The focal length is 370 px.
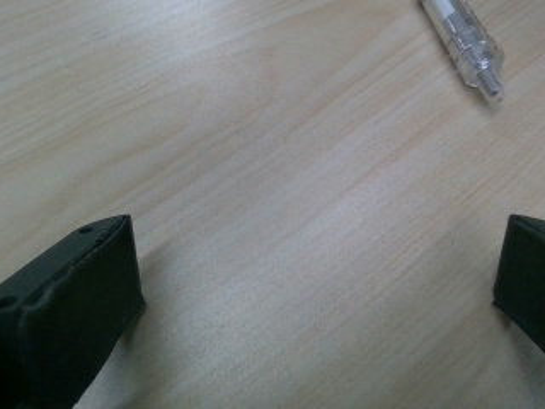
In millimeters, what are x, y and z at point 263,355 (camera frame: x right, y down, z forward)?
(-2, 38, 94)

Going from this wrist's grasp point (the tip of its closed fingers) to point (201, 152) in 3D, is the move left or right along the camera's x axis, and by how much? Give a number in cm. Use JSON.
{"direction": "left", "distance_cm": 3.5}

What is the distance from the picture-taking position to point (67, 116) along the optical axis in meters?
0.128

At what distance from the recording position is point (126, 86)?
0.134 metres

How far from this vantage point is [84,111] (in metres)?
0.129

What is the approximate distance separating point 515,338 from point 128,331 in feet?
0.331

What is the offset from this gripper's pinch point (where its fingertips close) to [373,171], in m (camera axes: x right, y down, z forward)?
(0.020, -0.018, 0.003)

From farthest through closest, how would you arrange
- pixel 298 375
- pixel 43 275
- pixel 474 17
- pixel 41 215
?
pixel 474 17 > pixel 41 215 > pixel 298 375 > pixel 43 275

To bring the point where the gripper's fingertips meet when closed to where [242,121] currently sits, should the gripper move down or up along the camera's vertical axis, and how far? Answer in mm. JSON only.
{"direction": "up", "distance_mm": 36}

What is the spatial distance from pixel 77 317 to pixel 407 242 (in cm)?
8.5

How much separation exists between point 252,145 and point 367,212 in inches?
1.67

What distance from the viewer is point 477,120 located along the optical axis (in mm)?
125

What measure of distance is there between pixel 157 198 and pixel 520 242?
0.313 ft

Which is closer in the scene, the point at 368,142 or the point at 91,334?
the point at 91,334

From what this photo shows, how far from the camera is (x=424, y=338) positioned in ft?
0.311

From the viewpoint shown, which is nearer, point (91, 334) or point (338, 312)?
point (91, 334)

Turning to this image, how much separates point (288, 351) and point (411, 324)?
33mm

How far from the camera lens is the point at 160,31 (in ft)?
0.480

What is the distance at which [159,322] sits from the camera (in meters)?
0.098

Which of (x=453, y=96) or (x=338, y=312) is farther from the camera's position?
(x=453, y=96)

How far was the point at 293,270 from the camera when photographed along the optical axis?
0.339ft

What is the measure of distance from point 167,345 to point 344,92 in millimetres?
99

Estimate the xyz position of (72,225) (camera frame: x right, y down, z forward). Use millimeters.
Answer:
(-59, 6, 110)

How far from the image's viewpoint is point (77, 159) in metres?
0.120

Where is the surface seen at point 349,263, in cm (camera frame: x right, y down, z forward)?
(2.2, 1.7, 10.4)

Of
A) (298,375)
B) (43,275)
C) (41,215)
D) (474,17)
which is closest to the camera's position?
(43,275)

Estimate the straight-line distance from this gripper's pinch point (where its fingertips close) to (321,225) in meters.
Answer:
0.005
